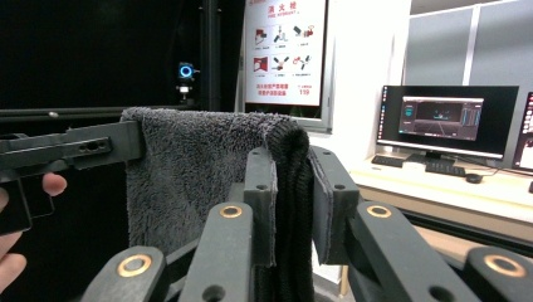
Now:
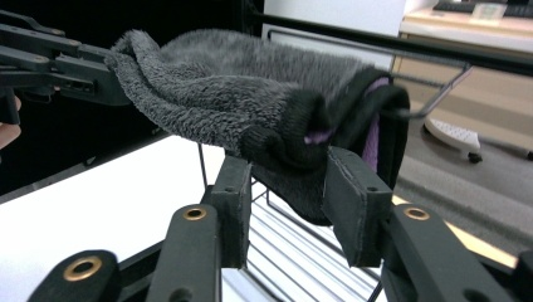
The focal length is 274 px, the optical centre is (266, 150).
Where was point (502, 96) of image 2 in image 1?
[444, 239]
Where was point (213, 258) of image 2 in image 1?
on the gripper
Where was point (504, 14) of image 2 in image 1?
[425, 170]
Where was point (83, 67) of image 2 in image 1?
moved
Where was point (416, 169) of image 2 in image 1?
out of view
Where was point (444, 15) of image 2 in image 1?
[381, 169]
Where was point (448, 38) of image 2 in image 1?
[388, 190]
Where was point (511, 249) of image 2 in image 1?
out of view
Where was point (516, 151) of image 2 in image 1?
hidden
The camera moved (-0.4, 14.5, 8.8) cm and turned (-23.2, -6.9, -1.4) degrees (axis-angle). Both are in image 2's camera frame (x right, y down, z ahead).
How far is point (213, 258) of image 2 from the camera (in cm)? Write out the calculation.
Match in image 1: it moves with the camera, so can't triangulate
Depth ≈ 5.3 cm
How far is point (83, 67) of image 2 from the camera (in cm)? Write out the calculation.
Match in image 1: it moved, so can't triangulate
Depth ≈ 16.3 cm
